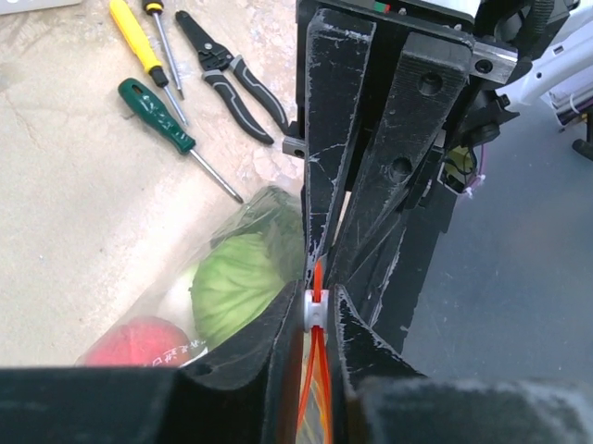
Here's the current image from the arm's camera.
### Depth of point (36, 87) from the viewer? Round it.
about 0.39 metres

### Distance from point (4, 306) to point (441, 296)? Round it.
about 0.44 metres

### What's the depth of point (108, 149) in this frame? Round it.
about 0.40 metres

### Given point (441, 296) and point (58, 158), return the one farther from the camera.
point (441, 296)

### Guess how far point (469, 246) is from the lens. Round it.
about 0.53 metres

